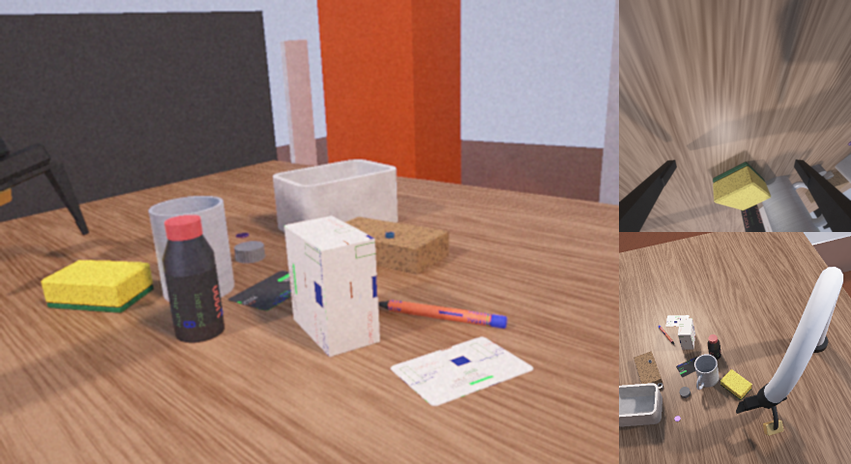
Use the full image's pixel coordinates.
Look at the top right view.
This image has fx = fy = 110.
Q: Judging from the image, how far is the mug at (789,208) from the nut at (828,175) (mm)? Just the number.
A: 179
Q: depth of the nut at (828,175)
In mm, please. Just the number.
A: 282
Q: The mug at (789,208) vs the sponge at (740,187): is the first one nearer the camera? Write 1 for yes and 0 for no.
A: 0
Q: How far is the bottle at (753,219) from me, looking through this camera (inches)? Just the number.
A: 10
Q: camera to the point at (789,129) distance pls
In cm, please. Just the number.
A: 14
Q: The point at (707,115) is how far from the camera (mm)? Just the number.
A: 98
